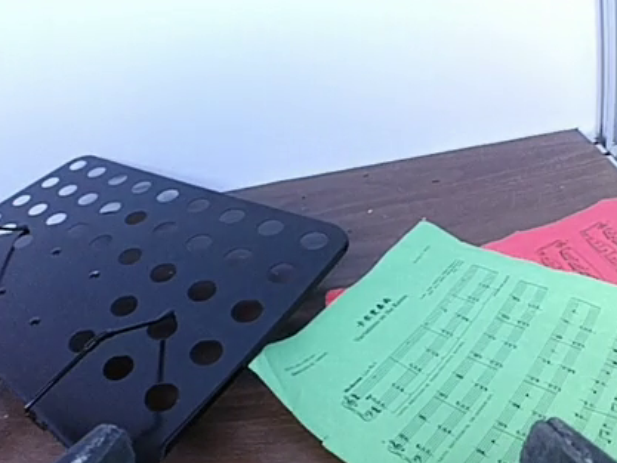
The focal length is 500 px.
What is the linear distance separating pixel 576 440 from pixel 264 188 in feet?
1.720

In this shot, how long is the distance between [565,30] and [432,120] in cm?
19.0

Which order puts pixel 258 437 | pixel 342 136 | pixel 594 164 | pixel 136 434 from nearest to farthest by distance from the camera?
pixel 136 434 < pixel 258 437 < pixel 594 164 < pixel 342 136

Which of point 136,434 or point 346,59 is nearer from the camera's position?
point 136,434

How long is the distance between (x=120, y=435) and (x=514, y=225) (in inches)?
15.73

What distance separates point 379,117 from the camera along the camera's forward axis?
21.70 inches

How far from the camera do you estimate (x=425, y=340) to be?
33.1 cm

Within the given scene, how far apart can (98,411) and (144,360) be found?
48mm

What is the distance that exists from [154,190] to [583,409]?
0.419 meters

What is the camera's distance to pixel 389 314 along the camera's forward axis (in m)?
0.355

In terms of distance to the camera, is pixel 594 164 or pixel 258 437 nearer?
pixel 258 437

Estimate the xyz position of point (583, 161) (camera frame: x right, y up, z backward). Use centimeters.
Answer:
(29.2, 6.9, -47.5)

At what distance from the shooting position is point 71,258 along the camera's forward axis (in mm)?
401

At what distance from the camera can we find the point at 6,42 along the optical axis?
51.6cm

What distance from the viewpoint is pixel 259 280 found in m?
0.357

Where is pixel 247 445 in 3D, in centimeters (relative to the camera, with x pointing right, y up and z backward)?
(-3.9, -13.8, -30.2)

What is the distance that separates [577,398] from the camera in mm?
263

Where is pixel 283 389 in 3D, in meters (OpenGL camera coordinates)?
(-0.017, -0.104, -0.320)

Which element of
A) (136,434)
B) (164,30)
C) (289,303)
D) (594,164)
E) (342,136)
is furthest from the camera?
(342,136)

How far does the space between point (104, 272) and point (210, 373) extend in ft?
0.486

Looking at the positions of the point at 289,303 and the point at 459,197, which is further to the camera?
the point at 459,197

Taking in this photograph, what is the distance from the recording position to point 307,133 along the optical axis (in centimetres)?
56.6

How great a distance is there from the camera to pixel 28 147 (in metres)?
0.592
